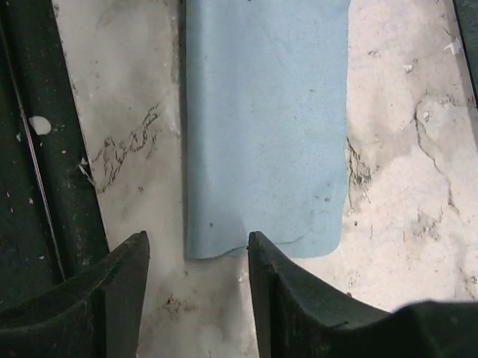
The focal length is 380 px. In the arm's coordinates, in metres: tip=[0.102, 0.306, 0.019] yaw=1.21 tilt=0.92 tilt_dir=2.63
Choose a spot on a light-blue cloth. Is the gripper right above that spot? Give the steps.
Light-blue cloth: at (268, 15)
Spot straight below the gripper: (194, 239)
Gap right in the image ≈ 0.034 m
Gap up in the image ≈ 0.095 m
Image right, in the arm's axes = (cos(yaw), sin(yaw)) = (cos(1.21), sin(1.21)) = (0.353, 0.936)
Image up, in the arm's axes = (-sin(yaw), cos(yaw)) = (-0.936, 0.353)
Move = gap right × image right + gap up × image up = 0.034 × (0.353, 0.936) + 0.095 × (-0.936, 0.353) = (-0.077, 0.065) m
New position = tip + move = (0.102, 0.306) + (-0.077, 0.065) = (0.025, 0.371) m
Length of the move = √((-0.077)² + 0.065²) = 0.101 m
Lined up (within 0.02 m)? 0.101 ≥ 0.02, so no
